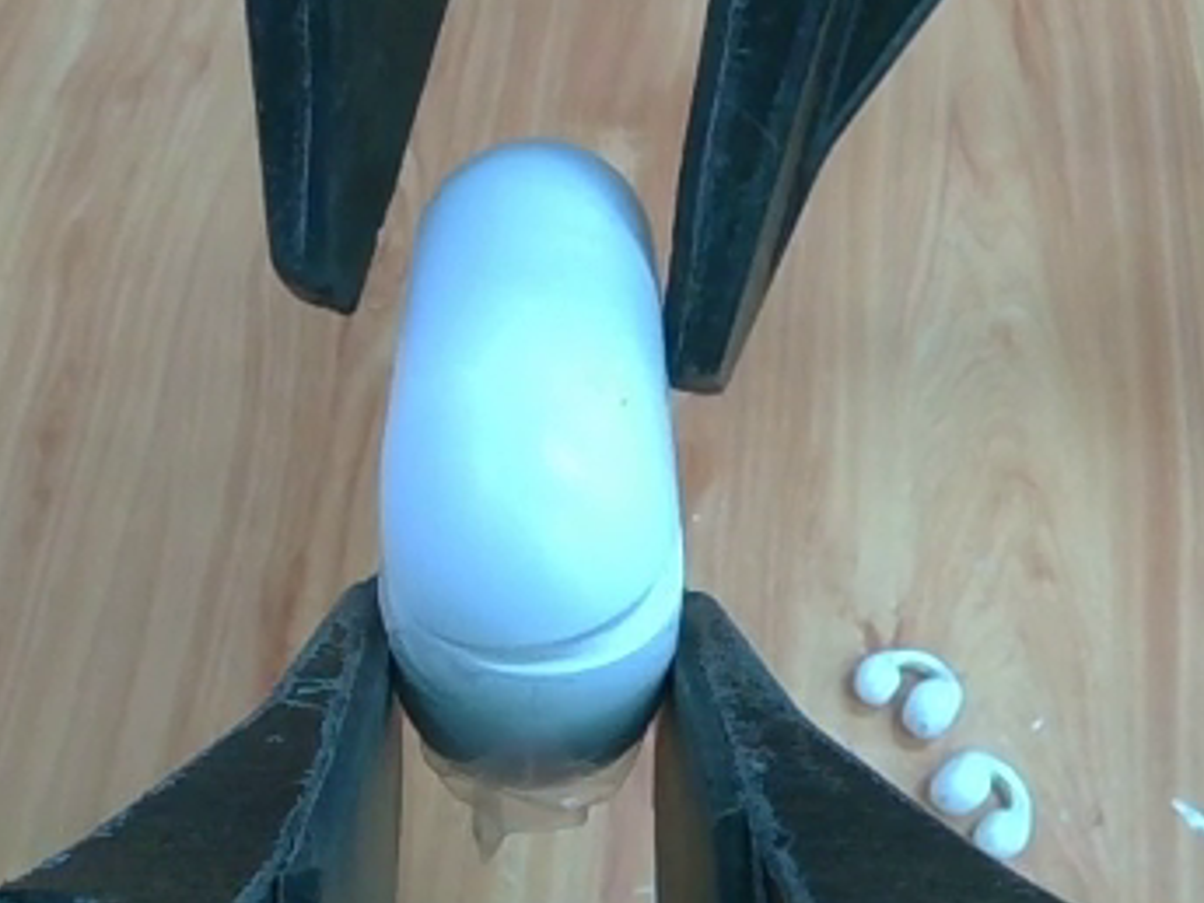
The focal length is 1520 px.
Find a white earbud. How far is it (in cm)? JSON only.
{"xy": [974, 782], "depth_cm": 38.8}
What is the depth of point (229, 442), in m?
0.431
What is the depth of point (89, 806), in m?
0.385
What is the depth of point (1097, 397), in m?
0.450
